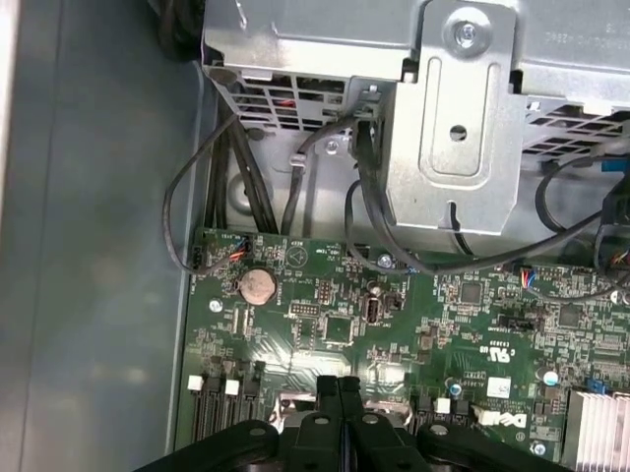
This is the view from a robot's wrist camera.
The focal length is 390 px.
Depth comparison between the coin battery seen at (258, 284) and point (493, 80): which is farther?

coin battery seen at (258, 284)

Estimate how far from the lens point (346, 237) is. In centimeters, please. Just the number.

22.7

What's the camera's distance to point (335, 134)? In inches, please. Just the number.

9.1

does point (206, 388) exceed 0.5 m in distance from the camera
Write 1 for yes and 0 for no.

0

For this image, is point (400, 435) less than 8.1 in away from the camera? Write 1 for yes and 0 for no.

1

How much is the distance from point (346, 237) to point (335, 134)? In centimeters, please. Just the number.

6.1

